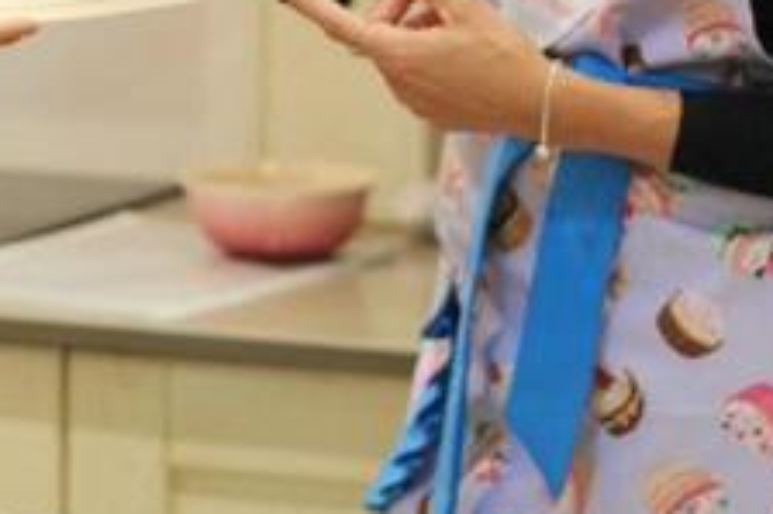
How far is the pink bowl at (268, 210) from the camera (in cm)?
333.2
